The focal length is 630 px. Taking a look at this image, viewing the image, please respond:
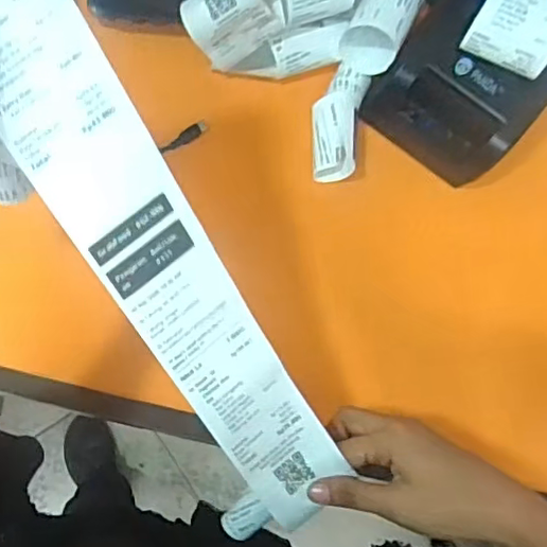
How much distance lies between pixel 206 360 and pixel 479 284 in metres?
0.32

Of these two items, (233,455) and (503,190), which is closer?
(233,455)

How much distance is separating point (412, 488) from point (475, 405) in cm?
20.3

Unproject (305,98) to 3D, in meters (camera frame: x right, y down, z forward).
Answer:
(0.019, -0.140, 0.561)

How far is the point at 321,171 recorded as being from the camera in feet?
1.80

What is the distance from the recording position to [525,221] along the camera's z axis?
1.972 feet

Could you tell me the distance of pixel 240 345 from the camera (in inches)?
13.55

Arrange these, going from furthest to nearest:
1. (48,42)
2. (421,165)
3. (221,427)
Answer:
1. (421,165)
2. (221,427)
3. (48,42)

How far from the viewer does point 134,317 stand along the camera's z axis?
0.31m

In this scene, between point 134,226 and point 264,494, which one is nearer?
point 134,226

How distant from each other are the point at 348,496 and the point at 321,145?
0.936ft

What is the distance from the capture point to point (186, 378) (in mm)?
330

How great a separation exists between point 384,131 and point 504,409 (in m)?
0.24

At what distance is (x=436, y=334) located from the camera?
54.6 cm

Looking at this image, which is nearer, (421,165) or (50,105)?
(50,105)

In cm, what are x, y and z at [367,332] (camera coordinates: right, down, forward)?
(6.8, 4.9, 52.1)

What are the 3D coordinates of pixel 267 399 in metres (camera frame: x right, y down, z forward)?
(-0.005, 0.073, 0.361)

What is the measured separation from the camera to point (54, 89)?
26.3 cm

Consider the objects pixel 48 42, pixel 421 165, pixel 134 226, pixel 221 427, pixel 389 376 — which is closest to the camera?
pixel 48 42

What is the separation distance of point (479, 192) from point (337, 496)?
312mm

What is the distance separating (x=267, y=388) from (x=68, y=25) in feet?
0.69

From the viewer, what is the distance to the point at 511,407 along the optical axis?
0.55 metres

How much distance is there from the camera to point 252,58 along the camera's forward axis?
1.752 feet
